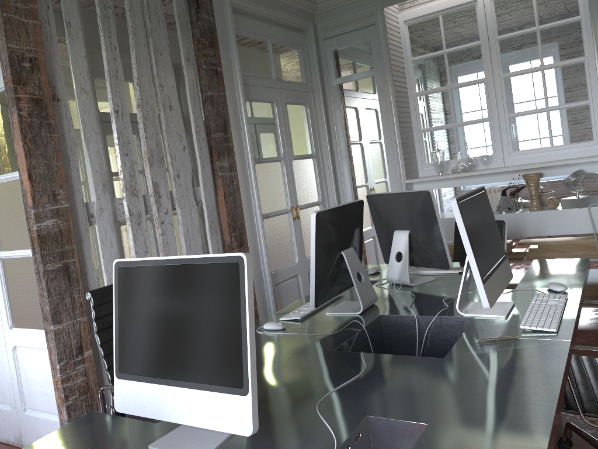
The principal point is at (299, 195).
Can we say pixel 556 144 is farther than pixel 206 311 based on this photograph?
Yes

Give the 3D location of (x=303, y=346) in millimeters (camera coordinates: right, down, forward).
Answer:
(19, 573, 1959)

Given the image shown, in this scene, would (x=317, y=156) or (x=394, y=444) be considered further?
(x=317, y=156)

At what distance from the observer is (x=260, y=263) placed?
362 cm

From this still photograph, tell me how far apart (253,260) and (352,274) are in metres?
1.37

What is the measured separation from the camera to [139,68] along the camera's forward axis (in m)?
2.93

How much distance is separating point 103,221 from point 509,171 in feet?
10.1

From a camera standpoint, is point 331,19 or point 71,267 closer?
point 71,267

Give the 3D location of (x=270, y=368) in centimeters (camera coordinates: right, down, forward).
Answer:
(-10, 60, 178)

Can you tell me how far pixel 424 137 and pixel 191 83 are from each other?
2262mm

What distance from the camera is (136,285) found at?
141cm

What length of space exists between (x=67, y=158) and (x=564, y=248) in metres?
3.39

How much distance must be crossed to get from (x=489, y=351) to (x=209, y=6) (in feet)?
9.09

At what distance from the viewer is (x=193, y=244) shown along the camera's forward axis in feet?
10.3

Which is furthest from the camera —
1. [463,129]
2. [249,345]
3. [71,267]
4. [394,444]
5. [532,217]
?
[463,129]

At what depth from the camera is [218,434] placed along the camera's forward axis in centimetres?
135

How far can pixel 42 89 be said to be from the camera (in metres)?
2.37

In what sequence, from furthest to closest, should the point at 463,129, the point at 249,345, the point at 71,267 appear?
the point at 463,129, the point at 71,267, the point at 249,345

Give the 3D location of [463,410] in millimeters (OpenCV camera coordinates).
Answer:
(415, 542, 1305)

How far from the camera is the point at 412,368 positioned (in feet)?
5.29

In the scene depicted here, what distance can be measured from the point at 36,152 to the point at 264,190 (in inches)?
70.7

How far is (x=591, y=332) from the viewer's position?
11.8 feet

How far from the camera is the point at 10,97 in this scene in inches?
89.5
